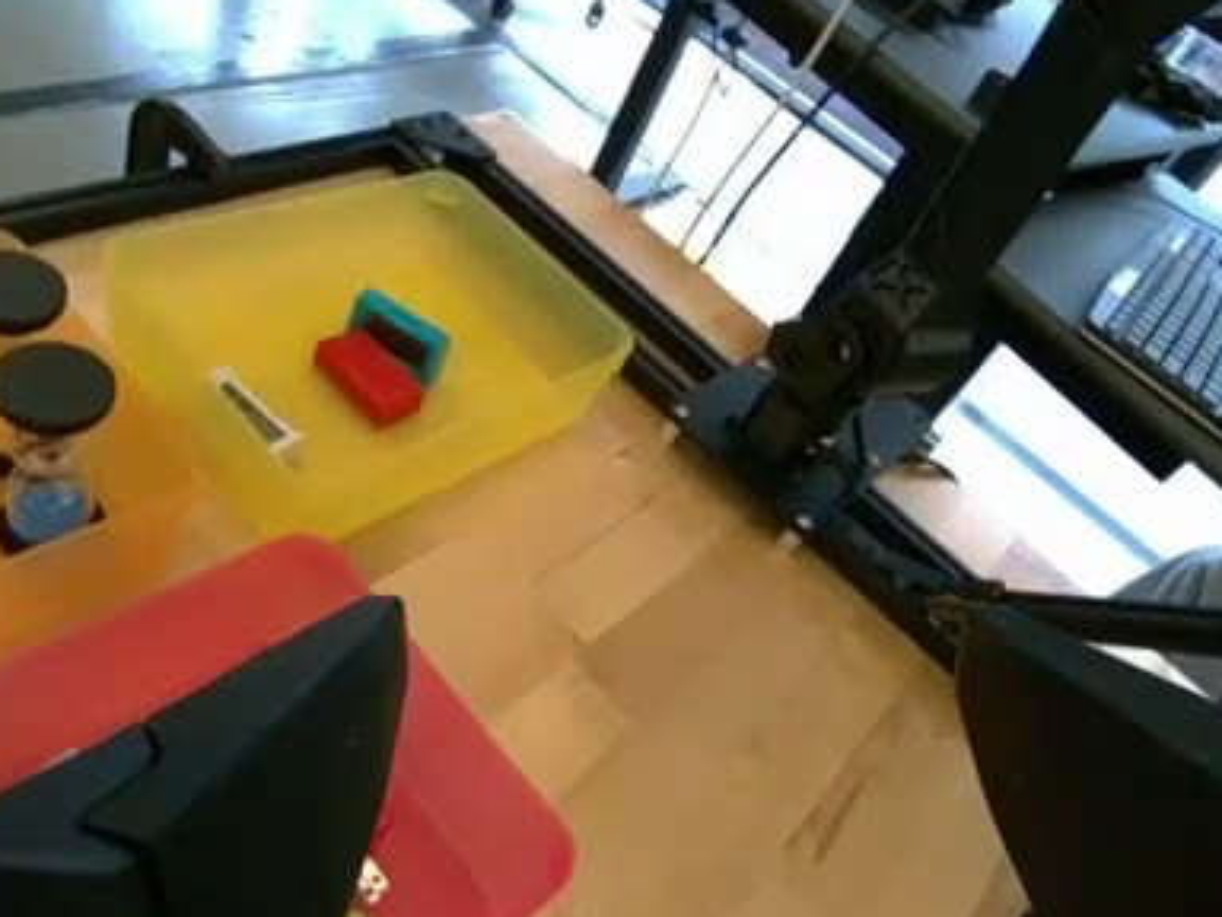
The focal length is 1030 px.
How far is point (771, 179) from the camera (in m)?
2.973
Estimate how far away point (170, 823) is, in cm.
6.1
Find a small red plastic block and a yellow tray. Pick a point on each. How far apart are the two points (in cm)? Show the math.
Small red plastic block: at (370, 377), depth ≈ 59.7 cm
Yellow tray: at (237, 284), depth ≈ 61.1 cm
Difference across the image ≈ 10.0 cm
Depth difference = 61.1 - 59.7 = 1.4 cm
Distance = sqrt(difference across the image^2 + depth difference^2) = sqrt(10.0^2 + 1.4^2) = 10.1 cm
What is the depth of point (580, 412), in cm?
65.7
